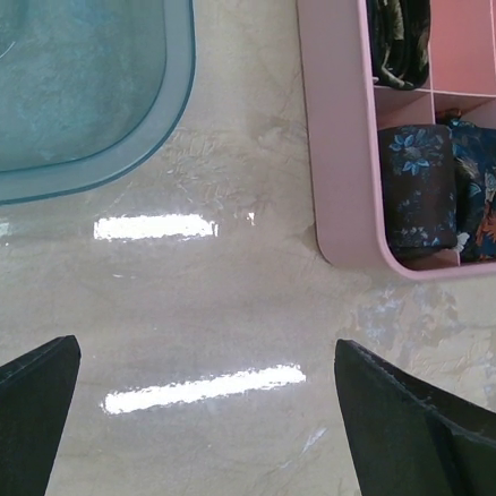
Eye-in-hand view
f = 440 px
[request] Sideways, where's the pink tray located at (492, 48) compared to the fingertips? Roughly is fine.
[reply] Right 19 cm.
[request] In the direction the fingers point, how far is the pink tray ahead of the jaws? Roughly is fine.
[reply] Around 24 cm.
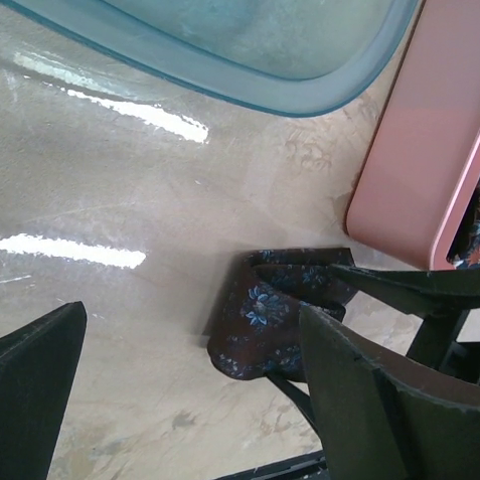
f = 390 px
[request] Sideways, where's the pink tray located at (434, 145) compared to the fingertips? Roughly is fine.
[reply] Right 16 cm.
[request] In the direction the fingers point, how far is the pink tray ahead of the jaws? Roughly is fine.
[reply] Around 15 cm.
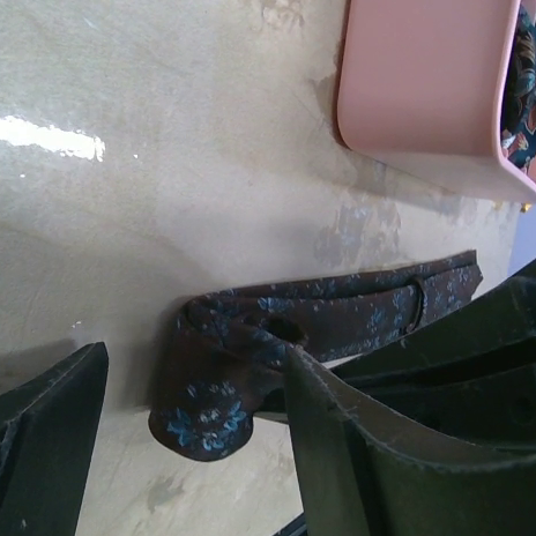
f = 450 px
[request] Sideways, where's the pink tray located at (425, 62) compared to the fingertips? Roughly is fine.
[reply] Right 11 cm.
[request] In the direction the fingers point, how far is the pink tray ahead of the jaws? Roughly is fine.
[reply] Around 13 cm.
